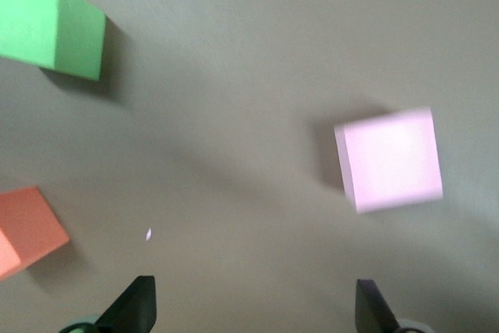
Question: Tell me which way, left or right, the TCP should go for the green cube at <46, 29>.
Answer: Left.

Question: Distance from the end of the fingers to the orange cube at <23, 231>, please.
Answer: 9.5 inches.

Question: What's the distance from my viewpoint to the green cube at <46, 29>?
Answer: It's about 9.7 inches away.

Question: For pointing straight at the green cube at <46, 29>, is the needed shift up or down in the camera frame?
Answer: It has to go up to point at the green cube at <46, 29>.

